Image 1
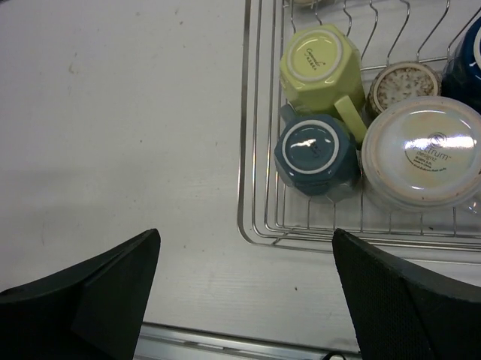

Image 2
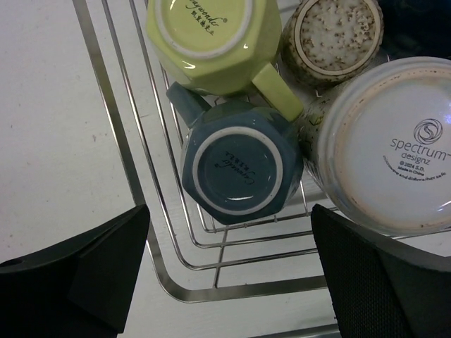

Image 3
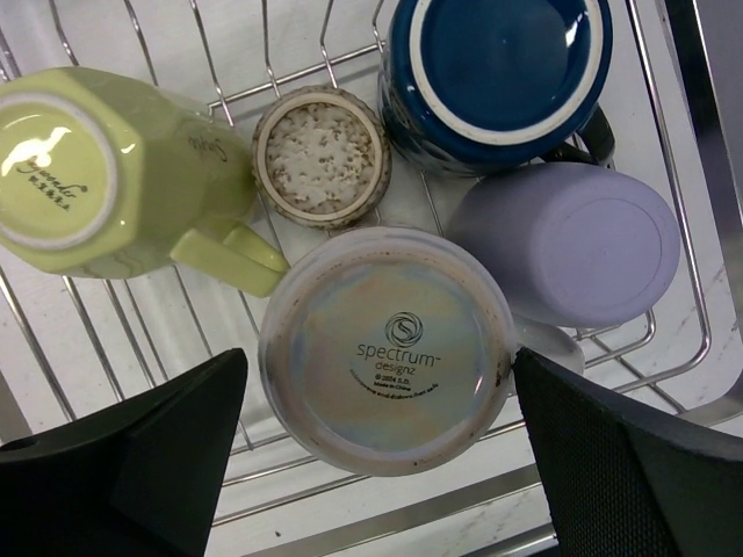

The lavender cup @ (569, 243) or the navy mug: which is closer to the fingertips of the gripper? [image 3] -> lavender cup
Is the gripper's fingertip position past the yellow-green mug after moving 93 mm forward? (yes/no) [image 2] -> Yes
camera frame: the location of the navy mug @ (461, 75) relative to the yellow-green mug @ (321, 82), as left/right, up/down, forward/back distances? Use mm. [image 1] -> right: 118, up: 5, back: 6
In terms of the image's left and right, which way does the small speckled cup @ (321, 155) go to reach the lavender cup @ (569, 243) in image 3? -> right
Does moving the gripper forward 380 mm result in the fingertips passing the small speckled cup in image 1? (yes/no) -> Yes
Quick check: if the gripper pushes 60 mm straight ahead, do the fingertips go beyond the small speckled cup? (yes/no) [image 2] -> No
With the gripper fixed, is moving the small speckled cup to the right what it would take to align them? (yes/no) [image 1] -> No
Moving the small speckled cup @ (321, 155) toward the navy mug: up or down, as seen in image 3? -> up
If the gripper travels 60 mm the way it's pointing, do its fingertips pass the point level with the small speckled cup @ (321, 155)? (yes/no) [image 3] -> No
